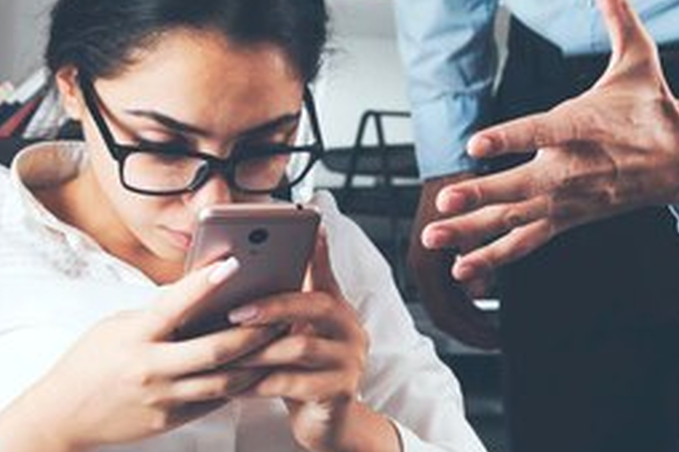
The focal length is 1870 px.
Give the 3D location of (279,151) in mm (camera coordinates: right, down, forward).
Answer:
(-50, -62, 1541)

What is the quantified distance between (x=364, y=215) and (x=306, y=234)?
1290 mm

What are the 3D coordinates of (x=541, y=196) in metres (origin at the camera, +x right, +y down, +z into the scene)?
(0.14, -0.02, 1.33)

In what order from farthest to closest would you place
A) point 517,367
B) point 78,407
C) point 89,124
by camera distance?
point 517,367 → point 89,124 → point 78,407

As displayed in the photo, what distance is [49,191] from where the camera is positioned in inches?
64.5

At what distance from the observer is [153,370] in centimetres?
133

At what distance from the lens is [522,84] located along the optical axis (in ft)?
6.22

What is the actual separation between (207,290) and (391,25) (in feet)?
5.23

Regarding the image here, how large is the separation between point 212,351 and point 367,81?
168 cm

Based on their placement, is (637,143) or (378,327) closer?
(637,143)

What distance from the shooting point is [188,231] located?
1531 millimetres

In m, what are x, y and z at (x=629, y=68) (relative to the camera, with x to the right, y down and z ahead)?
(0.21, -0.12, 1.38)

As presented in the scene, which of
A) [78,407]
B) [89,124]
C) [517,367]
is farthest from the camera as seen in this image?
[517,367]

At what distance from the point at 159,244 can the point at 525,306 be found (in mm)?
440

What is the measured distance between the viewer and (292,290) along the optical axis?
1.40 m

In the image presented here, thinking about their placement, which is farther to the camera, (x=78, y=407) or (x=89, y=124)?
(x=89, y=124)

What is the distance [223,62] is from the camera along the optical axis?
1537mm

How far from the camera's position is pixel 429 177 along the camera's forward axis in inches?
78.8

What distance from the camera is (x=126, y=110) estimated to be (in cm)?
152

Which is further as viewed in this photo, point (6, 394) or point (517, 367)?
point (517, 367)

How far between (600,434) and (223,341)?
23.4 inches

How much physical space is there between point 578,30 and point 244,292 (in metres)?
0.58

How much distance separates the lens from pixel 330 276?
144 cm
